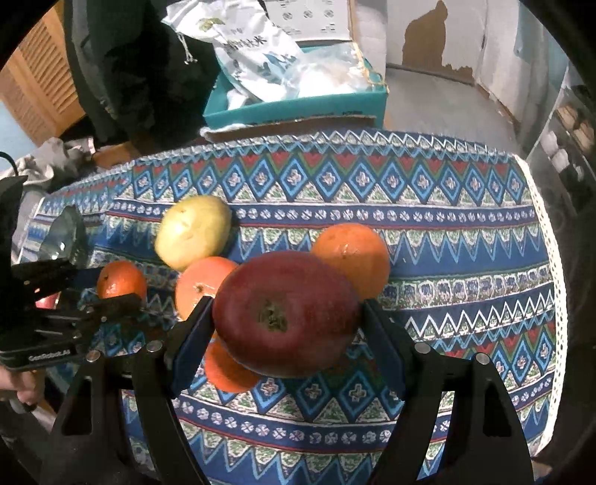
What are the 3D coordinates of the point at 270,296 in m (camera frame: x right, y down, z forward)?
(-0.007, 0.021, 0.088)

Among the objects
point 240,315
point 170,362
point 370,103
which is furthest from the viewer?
point 370,103

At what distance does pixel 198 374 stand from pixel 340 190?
233mm

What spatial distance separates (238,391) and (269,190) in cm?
19.7

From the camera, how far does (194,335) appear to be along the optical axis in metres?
0.083

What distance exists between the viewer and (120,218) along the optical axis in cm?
25.1

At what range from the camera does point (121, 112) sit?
1.334ft

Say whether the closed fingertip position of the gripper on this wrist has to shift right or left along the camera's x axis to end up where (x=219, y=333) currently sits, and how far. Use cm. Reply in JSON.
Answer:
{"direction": "left", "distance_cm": 3.2}

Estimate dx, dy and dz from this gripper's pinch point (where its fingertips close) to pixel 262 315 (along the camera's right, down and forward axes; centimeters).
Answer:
(-1.1, -0.8, -4.3)

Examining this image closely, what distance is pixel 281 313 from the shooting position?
8.5 cm

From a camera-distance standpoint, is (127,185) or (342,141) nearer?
(342,141)

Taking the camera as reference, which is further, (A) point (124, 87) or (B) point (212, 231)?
(A) point (124, 87)

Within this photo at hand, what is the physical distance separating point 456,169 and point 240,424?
13.69 inches

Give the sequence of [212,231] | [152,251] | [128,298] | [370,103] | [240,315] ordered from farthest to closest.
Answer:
[370,103] > [152,251] > [212,231] > [128,298] > [240,315]

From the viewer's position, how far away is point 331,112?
1.221 feet

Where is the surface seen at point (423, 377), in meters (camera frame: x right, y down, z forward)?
(0.043, 0.043, 0.054)

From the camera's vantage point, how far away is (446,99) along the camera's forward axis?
865 millimetres

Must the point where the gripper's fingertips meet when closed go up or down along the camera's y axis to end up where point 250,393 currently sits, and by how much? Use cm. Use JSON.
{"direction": "down", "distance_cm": 9.4}

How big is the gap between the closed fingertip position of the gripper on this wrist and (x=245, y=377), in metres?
0.069

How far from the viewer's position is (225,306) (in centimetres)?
9.4

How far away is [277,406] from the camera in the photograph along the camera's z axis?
15.6cm

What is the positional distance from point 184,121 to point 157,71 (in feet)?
0.892

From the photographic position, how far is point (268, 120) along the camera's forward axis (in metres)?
0.388

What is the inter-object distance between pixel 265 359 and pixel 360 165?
21.9 centimetres

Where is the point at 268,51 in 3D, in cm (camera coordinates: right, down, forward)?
(-4.4, -41.7, 37.7)

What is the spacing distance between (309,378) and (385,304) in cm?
9.1

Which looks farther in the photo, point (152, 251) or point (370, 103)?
point (370, 103)
